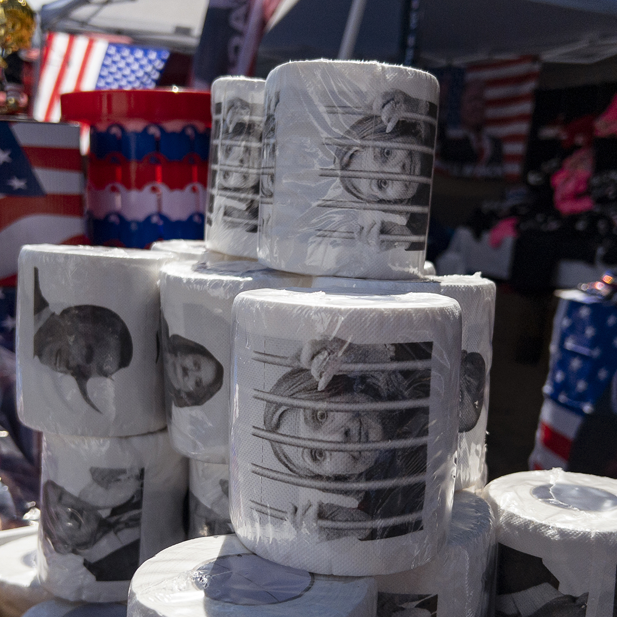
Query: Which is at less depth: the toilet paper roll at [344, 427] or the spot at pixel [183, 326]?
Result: It's the toilet paper roll at [344, 427].
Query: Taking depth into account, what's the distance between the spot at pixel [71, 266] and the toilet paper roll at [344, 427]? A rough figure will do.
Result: Roughly 16 cm in a straight line.
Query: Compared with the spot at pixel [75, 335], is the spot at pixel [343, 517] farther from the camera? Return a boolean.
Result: False
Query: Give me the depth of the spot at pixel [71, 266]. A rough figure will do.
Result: I'd estimate 44 cm.
